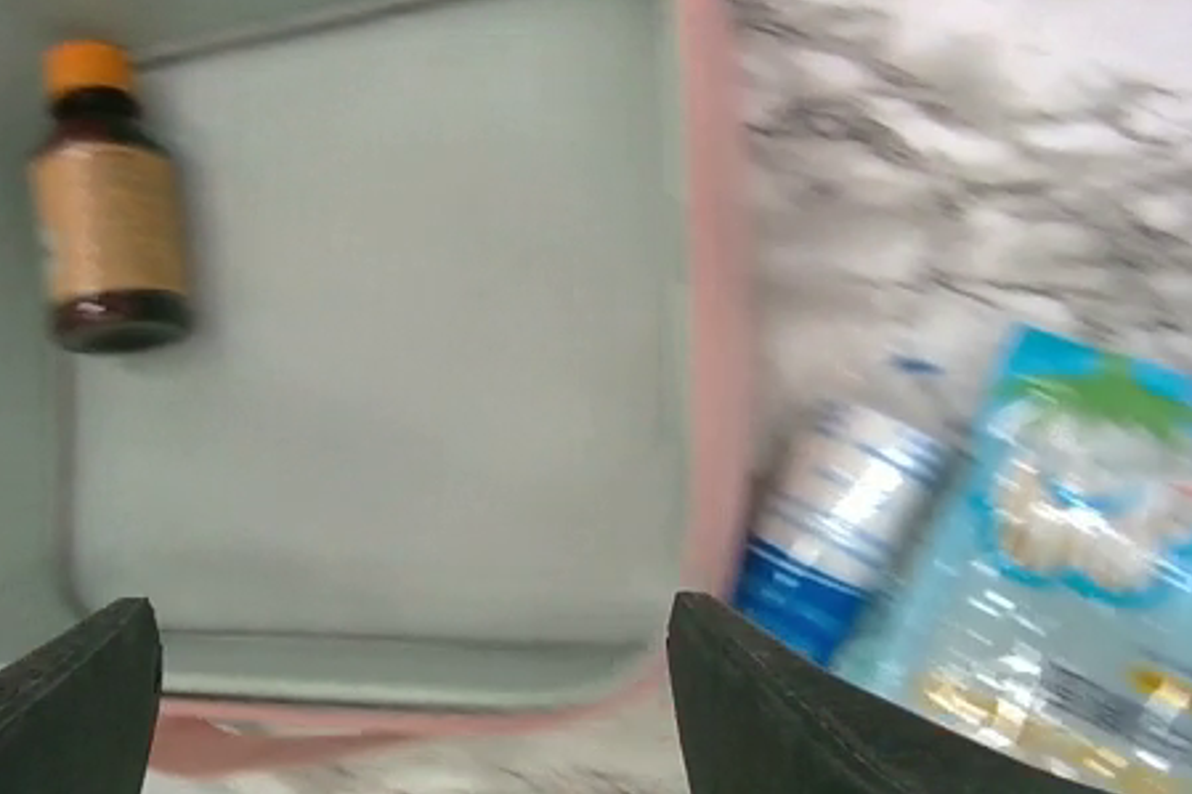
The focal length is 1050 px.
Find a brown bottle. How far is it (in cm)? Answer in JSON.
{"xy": [107, 200], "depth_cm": 33.2}
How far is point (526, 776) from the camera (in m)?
0.328
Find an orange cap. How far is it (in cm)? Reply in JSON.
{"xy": [78, 67], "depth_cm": 34.3}
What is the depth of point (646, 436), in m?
0.315
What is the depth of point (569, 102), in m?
0.323
